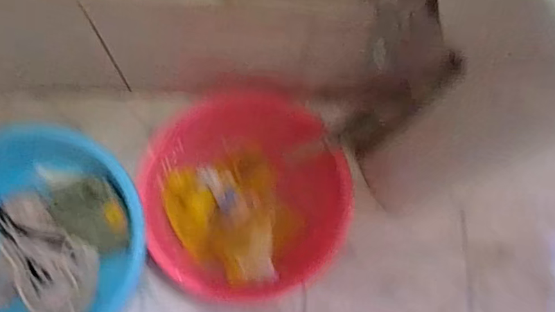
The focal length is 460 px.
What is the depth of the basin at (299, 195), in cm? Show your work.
Edges: (138, 194), (354, 194)
True span ≈ 38.0 cm
Span in the image = 354 − 138 = 216 px
Depth = focal length × true span ÷ span in the image = 460 × 38.0 ÷ 216 = 80.9 cm
